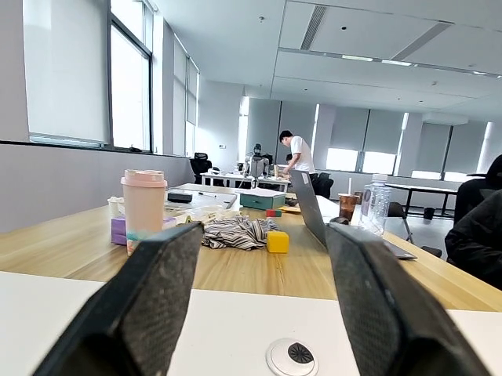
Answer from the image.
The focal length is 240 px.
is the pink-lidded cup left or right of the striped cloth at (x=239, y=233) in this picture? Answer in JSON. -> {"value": "left"}
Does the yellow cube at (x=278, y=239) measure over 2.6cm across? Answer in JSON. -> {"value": true}
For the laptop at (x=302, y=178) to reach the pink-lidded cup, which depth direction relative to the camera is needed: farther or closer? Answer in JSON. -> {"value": "closer"}
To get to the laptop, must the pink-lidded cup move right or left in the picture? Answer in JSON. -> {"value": "right"}
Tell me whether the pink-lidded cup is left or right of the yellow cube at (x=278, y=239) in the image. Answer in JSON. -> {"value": "left"}
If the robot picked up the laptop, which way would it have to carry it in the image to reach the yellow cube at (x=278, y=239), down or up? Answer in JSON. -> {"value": "down"}
